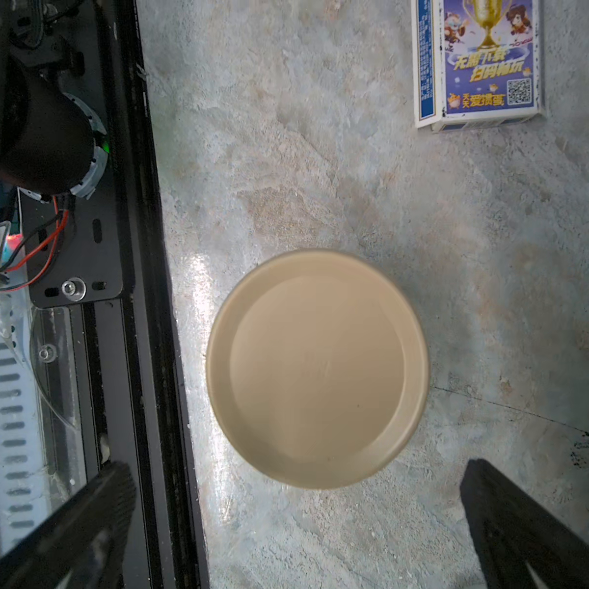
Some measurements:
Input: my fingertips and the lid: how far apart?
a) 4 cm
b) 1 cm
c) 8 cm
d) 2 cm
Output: a
